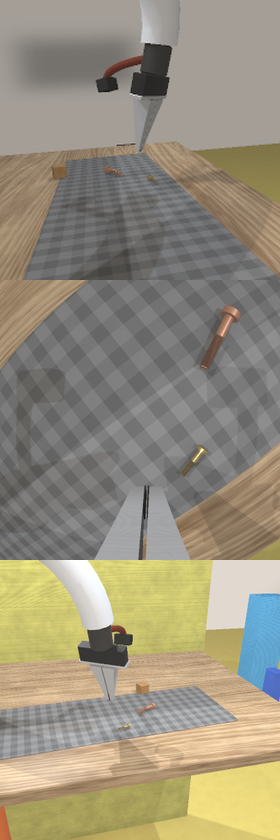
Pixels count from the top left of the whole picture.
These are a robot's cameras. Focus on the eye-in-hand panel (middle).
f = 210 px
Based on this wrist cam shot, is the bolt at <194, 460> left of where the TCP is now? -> No.
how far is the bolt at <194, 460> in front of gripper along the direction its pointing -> Around 0.055 meters to go.
